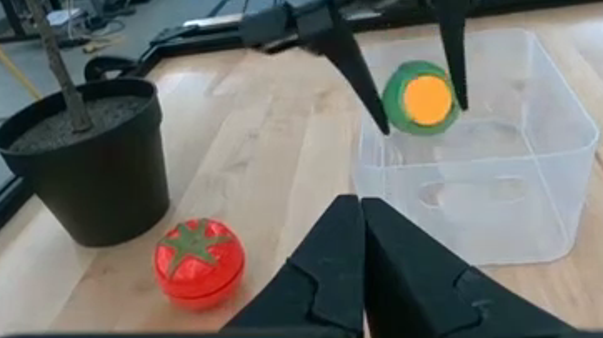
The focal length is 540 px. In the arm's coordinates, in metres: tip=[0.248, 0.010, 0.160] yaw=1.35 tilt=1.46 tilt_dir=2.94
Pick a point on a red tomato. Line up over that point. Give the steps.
Red tomato: at (199, 260)
Spot straight below the gripper: below the picture
Error right in the picture ≈ -0.103 m
Error up in the picture ≈ 0.163 m
Picture right, in the arm's axes = (cos(yaw), sin(yaw)) = (cos(1.35), sin(1.35)) = (0.219, 0.976)
Picture up, in the arm's axes = (-sin(yaw), cos(yaw)) = (-0.976, 0.219)
Move = error right * picture right + error up * picture up = -0.103 * (0.219, 0.976) + 0.163 * (-0.976, 0.219) = (-0.182, -0.065) m
New position = tip + move = (0.248, 0.010) + (-0.182, -0.065) = (0.066, -0.055) m
Length of the move = sqrt((-0.182)^2 + (-0.065)^2) = 0.193 m
Lined up before moving (within 0.02 m)? 0.193 >= 0.02, so no
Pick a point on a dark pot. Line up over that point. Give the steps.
Dark pot: at (99, 178)
Spot straight below the gripper: below the picture
Error right in the picture ≈ -0.181 m
Error up in the picture ≈ 0.231 m
Picture right, in the arm's axes = (cos(yaw), sin(yaw)) = (cos(1.35), sin(1.35)) = (0.219, 0.976)
Picture up, in the arm's axes = (-sin(yaw), cos(yaw)) = (-0.976, 0.219)
Move = error right * picture right + error up * picture up = -0.181 * (0.219, 0.976) + 0.231 * (-0.976, 0.219) = (-0.265, -0.126) m
New position = tip + move = (0.248, 0.010) + (-0.265, -0.126) = (-0.017, -0.116) m
Length of the move = sqrt((-0.265)^2 + (-0.126)^2) = 0.293 m
Lined up before moving (within 0.02 m)? 0.293 >= 0.02, so no
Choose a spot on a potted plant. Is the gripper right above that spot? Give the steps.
Potted plant: at (80, 144)
Spot straight below the gripper: below the picture
Error right in the picture ≈ -0.181 m
Error up in the picture ≈ 0.225 m
Picture right, in the arm's axes = (cos(yaw), sin(yaw)) = (cos(1.35), sin(1.35)) = (0.219, 0.976)
Picture up, in the arm's axes = (-sin(yaw), cos(yaw)) = (-0.976, 0.219)
Move = error right * picture right + error up * picture up = -0.181 * (0.219, 0.976) + 0.225 * (-0.976, 0.219) = (-0.259, -0.127) m
New position = tip + move = (0.248, 0.010) + (-0.259, -0.127) = (-0.011, -0.117) m
Length of the move = sqrt((-0.259)^2 + (-0.127)^2) = 0.288 m
Lined up (within 0.02 m)? 0.288 >= 0.02, so no
